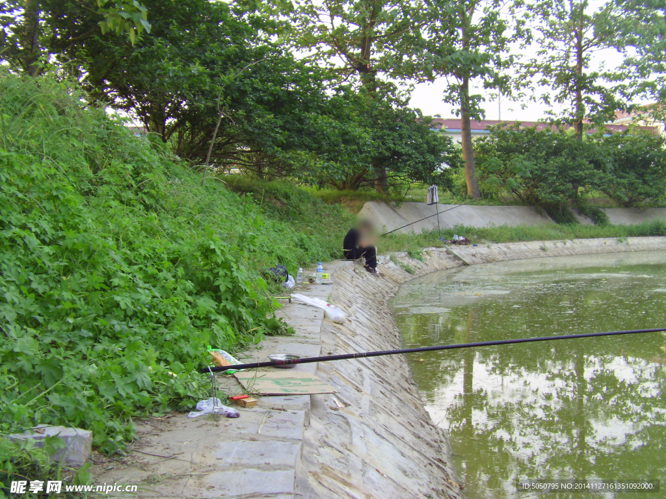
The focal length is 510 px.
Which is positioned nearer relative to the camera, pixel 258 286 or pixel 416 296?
pixel 258 286

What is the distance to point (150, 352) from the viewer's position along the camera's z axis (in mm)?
2986

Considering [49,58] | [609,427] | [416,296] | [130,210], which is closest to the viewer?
[609,427]

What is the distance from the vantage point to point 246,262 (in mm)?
5348

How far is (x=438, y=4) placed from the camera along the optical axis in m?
11.1

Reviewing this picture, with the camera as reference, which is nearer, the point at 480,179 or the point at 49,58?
the point at 49,58

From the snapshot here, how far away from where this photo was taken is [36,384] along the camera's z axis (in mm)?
2537

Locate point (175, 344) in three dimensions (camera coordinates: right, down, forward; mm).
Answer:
(-1089, 654, 3510)

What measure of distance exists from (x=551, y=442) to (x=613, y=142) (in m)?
26.4

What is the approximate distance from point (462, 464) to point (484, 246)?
48.3ft

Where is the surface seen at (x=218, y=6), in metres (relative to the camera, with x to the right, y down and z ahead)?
(-2.34, -4.98, 10.40)

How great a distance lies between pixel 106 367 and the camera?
109 inches

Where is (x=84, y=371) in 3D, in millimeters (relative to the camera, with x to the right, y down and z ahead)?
(-1292, 638, 2646)

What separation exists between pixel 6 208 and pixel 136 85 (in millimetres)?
7005

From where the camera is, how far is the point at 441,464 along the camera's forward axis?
365 cm

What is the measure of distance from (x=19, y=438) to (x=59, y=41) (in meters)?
9.03

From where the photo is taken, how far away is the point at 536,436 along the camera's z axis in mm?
4141

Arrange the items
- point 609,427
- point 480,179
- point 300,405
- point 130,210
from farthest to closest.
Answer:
point 480,179 > point 130,210 > point 609,427 > point 300,405

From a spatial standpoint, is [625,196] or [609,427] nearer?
[609,427]

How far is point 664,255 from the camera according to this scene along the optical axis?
19859mm

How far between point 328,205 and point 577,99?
1581 cm

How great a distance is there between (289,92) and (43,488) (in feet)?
36.8

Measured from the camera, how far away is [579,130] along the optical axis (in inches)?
990
